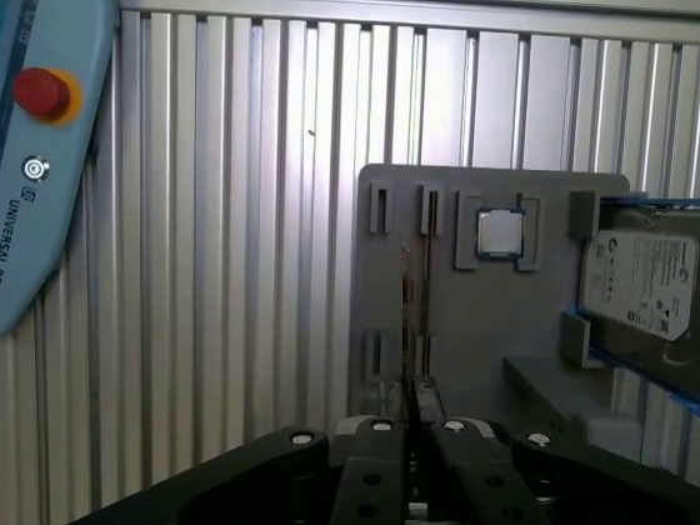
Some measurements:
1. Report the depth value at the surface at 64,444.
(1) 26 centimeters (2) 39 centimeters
(2) 39 centimeters
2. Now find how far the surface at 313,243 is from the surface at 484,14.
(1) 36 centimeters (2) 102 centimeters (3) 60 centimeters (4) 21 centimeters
(4) 21 centimeters
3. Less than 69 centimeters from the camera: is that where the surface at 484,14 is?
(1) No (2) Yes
(2) Yes
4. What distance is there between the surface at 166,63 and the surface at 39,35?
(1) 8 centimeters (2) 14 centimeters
(1) 8 centimeters
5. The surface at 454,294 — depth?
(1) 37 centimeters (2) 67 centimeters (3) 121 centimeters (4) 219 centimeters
(1) 37 centimeters
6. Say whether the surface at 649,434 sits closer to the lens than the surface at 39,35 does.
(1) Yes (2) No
(2) No
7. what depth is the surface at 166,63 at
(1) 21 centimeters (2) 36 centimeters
(2) 36 centimeters
